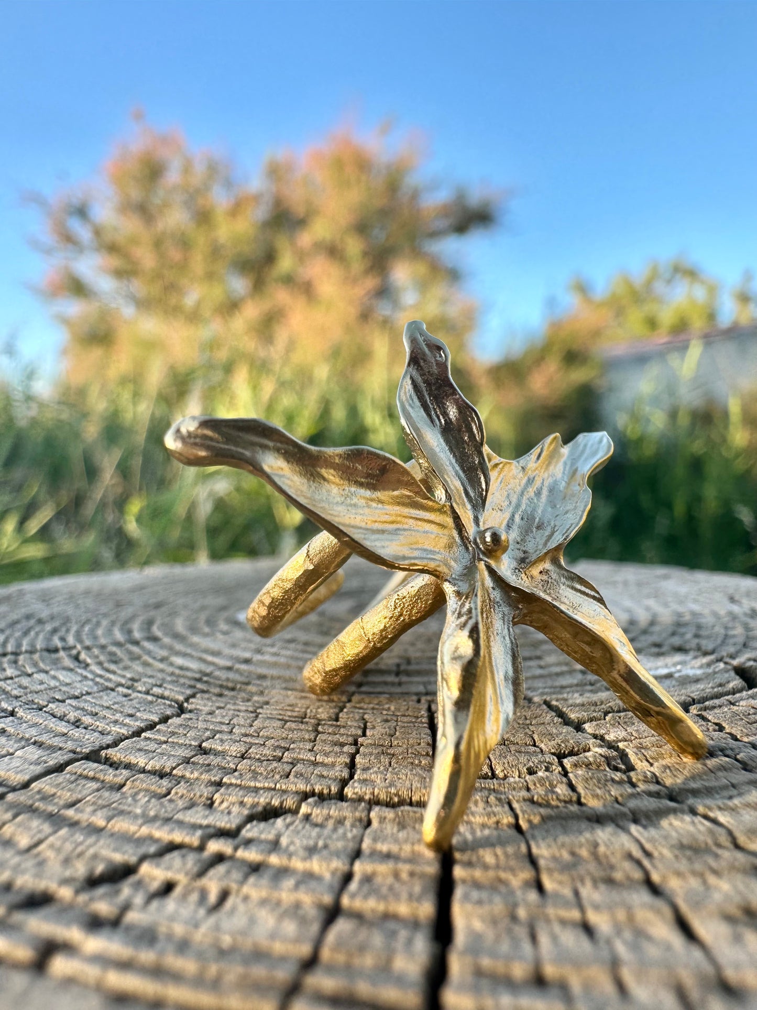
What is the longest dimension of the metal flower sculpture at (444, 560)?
1.8 in
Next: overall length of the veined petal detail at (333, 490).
0.9 in
